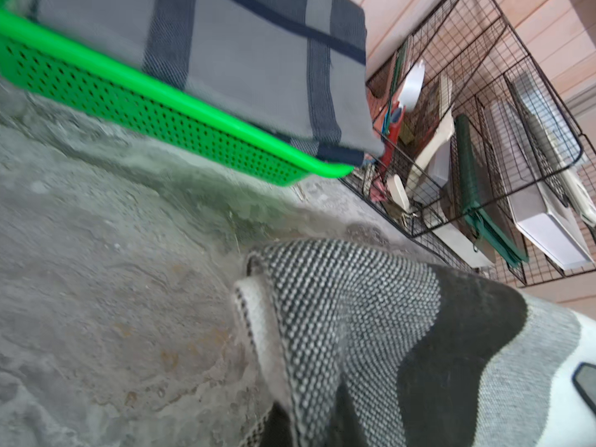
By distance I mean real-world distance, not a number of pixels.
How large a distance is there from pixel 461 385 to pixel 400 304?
0.081 meters

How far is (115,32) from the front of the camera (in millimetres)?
196

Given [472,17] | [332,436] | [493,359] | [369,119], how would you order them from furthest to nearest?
[472,17]
[369,119]
[493,359]
[332,436]

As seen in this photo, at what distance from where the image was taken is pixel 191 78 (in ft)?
0.729

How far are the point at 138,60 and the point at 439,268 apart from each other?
240 mm

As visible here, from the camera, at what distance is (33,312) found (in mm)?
205

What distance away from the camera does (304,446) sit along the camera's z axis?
64 millimetres

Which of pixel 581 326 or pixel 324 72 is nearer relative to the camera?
pixel 581 326

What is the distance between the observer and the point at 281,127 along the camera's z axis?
25.9 cm

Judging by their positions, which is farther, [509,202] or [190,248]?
[509,202]

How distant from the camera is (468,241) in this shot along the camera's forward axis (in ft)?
1.604

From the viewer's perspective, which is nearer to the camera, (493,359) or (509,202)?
(493,359)

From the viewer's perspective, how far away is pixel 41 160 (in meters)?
0.241

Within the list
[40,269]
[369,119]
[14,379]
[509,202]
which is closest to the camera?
[14,379]

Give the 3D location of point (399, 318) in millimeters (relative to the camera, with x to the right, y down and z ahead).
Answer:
(45, 39, 121)

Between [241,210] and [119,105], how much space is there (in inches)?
5.59

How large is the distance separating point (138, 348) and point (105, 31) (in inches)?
8.56

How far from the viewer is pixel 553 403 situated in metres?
0.192

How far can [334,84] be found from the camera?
0.973ft

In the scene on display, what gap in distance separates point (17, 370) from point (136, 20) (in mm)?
238

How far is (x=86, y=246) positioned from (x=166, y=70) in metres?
0.146

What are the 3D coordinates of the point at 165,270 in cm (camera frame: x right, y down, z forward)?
(-11.9, 4.0, 25.9)

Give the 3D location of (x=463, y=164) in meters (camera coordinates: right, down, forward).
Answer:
(0.288, -0.096, 0.468)
